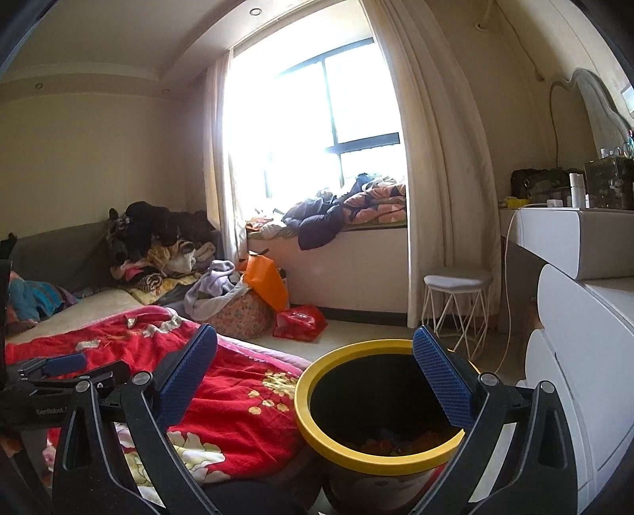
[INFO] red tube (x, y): Red tube not visible.
[INFO] larger camera distance the spot at pixel (359, 246) or the spot at pixel (316, 178): spot at pixel (316, 178)
[INFO] the orange bag at pixel (266, 285) distance to camera (metres): 1.6
[INFO] bin visible: Yes.
[INFO] distance the spot at pixel (312, 151) to the spot at pixel (380, 407) (metres): 2.4
[INFO] distance from camera to the red bag at pixel (301, 321) (metres): 1.5
